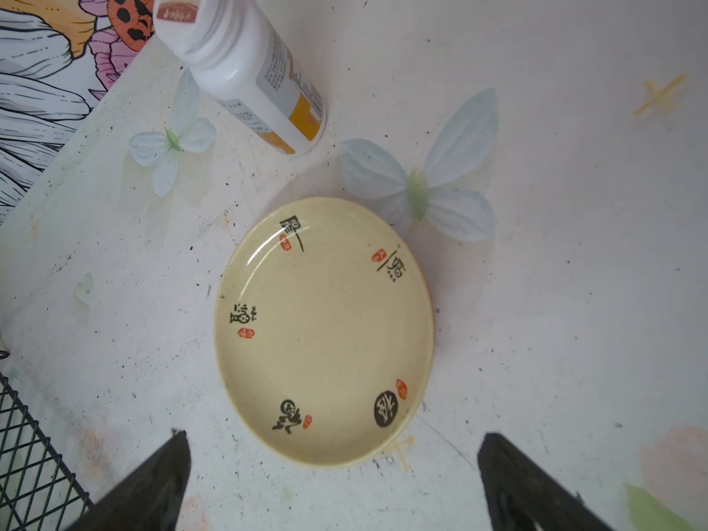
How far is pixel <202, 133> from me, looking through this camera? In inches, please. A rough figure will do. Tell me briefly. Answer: Somewhere near 11 in.
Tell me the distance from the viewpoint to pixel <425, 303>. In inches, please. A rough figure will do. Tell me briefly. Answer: About 6 in.
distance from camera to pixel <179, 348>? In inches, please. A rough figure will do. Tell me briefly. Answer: 10 in or so.
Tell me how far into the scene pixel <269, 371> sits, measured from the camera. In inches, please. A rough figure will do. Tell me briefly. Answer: I'd say 8 in.
